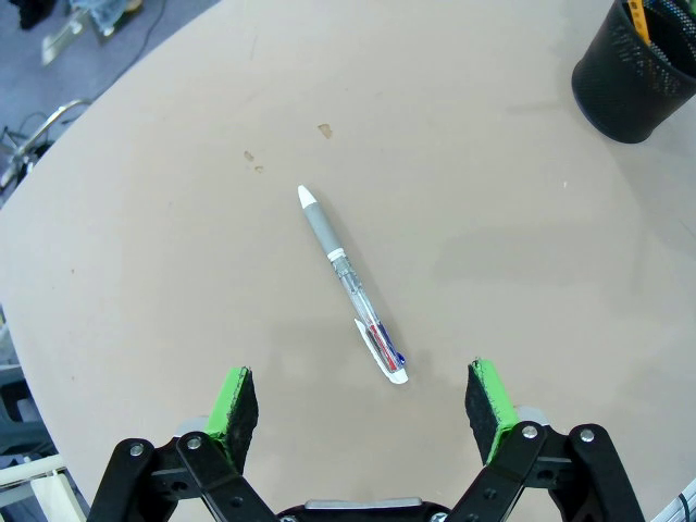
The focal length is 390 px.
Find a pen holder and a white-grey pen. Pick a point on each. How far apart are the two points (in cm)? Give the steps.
Pen holder: pixel (636, 76), depth ≈ 16.7 cm
White-grey pen: pixel (349, 282), depth ≈ 24.2 cm
Gap across the image ≈ 20.8 cm
Depth gap = 24.2 − 16.7 = 7.5 cm
Straight-line distance = √(gap across the image² + depth gap²) = √(20.8² + 7.5²) = 22.1 cm
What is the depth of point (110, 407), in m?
0.265
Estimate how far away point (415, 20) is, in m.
0.265
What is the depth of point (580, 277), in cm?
22.9
